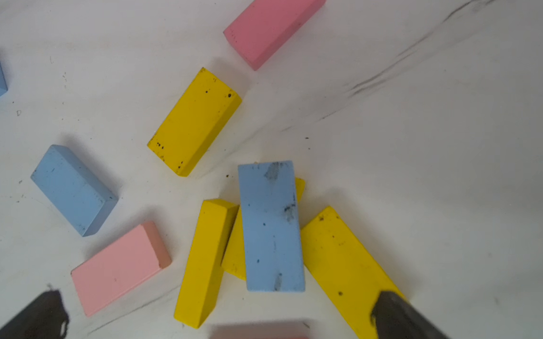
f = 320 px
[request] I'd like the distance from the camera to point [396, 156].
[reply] About 19.7 cm
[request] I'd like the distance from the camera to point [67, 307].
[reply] About 21.2 cm
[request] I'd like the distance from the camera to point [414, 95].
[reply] About 19.7 cm
